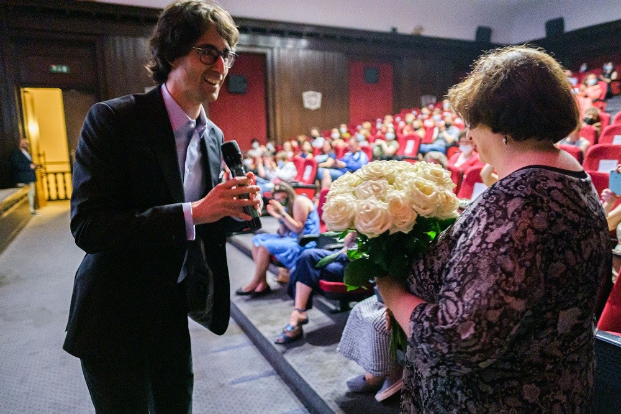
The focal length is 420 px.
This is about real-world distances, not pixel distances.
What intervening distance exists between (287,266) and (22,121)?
7.64 m

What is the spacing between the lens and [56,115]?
10.2 metres

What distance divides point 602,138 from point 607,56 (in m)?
9.68

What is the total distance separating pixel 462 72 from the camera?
1287 cm

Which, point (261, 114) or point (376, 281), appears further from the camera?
point (261, 114)

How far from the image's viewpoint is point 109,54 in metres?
8.75

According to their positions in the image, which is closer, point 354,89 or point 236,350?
point 236,350

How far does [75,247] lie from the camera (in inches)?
206

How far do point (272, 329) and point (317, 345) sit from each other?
0.36 metres

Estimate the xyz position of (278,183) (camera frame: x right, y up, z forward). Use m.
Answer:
(-0.26, 0.20, 3.43)

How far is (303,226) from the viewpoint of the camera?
10.5 ft

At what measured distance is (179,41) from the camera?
1.08 m

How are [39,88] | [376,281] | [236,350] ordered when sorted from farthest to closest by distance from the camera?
[39,88]
[236,350]
[376,281]

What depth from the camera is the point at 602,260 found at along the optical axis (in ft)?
2.53

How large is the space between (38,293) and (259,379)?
2461 millimetres

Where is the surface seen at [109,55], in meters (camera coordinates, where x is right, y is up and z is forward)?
(-4.21, 3.18, 8.75)

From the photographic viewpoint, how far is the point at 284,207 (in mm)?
3434

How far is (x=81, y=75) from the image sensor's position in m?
8.64

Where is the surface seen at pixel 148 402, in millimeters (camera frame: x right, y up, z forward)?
(-444, -534, 1141)

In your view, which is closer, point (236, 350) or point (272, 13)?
point (236, 350)

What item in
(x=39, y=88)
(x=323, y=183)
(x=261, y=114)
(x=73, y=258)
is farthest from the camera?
(x=261, y=114)

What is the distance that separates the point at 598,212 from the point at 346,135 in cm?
957

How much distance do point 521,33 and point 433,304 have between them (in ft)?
51.0
